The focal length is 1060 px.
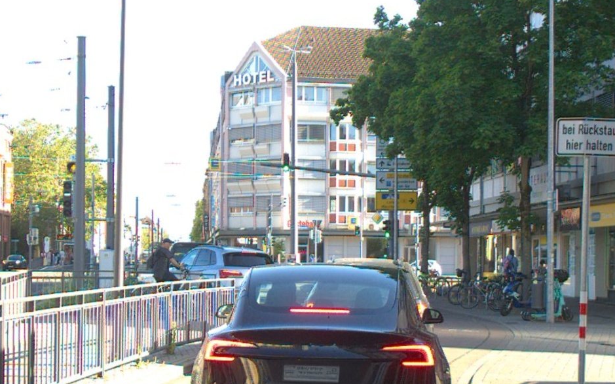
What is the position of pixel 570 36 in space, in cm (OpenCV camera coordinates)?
(685, -384, 2825)

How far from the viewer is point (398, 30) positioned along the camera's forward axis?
44.8 meters

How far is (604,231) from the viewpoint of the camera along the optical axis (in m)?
37.0

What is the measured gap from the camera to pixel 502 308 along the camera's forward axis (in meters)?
31.4

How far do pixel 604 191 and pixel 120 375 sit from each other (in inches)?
1094

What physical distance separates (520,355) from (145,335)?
6.40m

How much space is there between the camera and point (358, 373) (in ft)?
22.4

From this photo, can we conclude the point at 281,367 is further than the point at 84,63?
No

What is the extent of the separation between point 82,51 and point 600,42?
43.3ft

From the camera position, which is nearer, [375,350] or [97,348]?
[375,350]

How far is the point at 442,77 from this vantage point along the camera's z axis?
31013mm

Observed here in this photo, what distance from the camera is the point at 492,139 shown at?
28.0 meters

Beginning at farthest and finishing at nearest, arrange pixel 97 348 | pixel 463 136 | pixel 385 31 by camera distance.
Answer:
pixel 385 31 > pixel 463 136 > pixel 97 348

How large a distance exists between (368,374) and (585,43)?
23.0 m

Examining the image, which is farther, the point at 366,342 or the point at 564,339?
the point at 564,339

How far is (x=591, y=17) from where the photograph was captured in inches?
1128

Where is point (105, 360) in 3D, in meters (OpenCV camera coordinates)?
(-2.23, 1.76, 11.49)

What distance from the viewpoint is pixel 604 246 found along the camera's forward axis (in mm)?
36969

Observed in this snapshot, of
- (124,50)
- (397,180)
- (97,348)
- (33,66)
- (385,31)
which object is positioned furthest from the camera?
(397,180)

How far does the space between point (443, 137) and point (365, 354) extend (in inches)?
862

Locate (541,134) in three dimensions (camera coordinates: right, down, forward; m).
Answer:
(6.03, -1.40, 27.81)

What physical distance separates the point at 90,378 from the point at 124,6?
14.5 ft

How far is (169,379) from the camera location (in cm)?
1219
